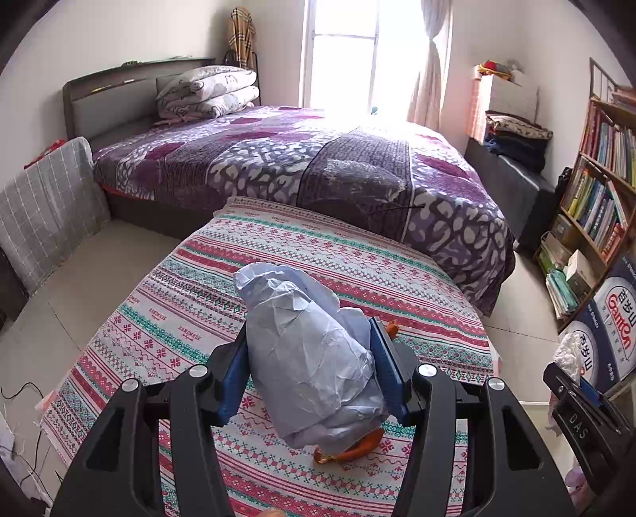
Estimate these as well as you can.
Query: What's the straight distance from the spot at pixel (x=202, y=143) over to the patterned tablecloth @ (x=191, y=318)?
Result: 27.2in.
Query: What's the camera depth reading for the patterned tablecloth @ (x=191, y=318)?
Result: 12.8in.
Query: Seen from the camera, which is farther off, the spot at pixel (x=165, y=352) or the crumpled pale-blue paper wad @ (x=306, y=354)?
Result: The spot at pixel (x=165, y=352).
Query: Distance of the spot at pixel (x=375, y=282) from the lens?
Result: 15.5in.
